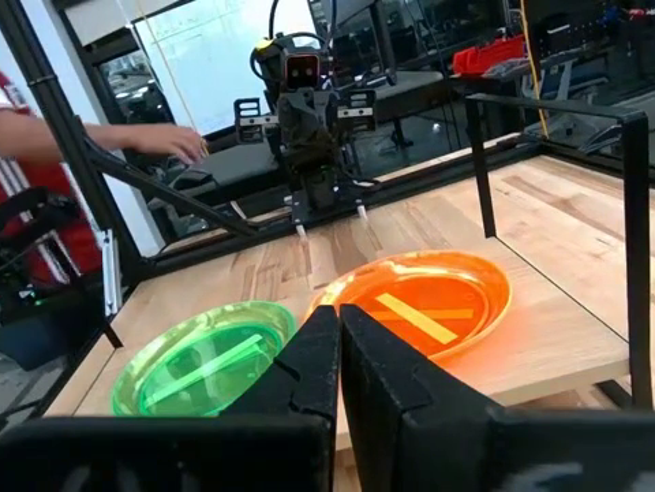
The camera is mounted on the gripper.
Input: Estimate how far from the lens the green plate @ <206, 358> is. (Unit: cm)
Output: 38.1 cm
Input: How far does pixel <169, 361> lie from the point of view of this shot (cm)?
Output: 39.0 cm
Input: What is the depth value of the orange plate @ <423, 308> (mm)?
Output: 356 mm
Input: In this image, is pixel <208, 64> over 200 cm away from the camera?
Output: yes
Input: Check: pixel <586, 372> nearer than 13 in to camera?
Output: yes
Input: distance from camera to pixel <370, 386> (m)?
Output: 0.075 m
